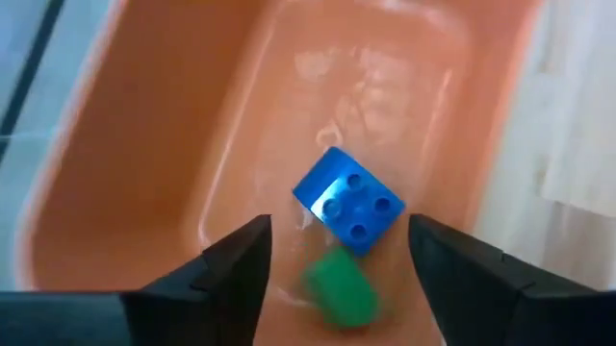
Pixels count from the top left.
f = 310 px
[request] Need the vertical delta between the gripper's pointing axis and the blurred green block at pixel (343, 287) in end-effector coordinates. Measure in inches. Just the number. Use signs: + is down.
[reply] +1.4
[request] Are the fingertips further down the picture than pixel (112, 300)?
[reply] Nope
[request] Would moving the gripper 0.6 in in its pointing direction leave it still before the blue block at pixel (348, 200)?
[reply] Yep
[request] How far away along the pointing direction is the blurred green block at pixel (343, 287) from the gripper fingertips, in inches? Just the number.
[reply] 0.5
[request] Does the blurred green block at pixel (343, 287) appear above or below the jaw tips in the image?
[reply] Below
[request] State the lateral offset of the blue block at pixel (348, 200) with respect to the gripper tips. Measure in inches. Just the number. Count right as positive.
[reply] +0.3
